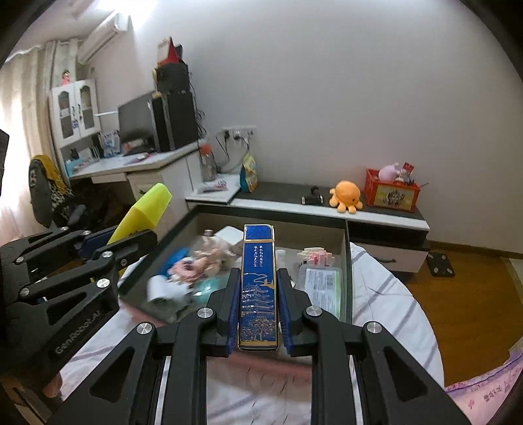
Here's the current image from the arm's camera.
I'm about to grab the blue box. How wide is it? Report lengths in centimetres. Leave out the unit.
1.8
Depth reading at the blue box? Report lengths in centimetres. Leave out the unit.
10.2
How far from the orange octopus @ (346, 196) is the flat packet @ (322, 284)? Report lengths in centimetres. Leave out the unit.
85.6
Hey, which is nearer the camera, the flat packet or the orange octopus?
flat packet
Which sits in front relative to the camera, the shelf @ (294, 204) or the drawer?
drawer
